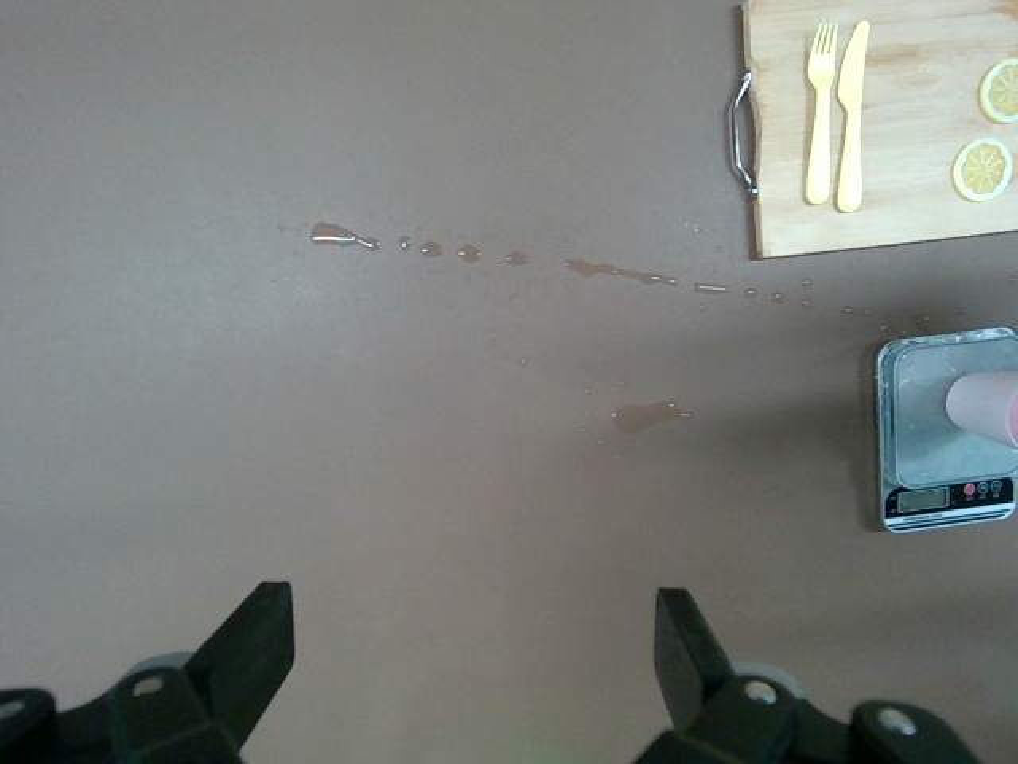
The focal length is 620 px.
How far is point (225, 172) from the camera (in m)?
0.576
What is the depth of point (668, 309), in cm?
61.7
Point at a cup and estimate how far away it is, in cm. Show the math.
Position in the image: (980, 398)
Endpoints: (982, 373), (982, 435)
Apparent size = 435 - 373 = 62 px
Real size ≈ 6.0 cm
Depth = focal length · real size / apparent size = 620 · 6.0 / 62 = 60.0 cm
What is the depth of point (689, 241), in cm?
60.9
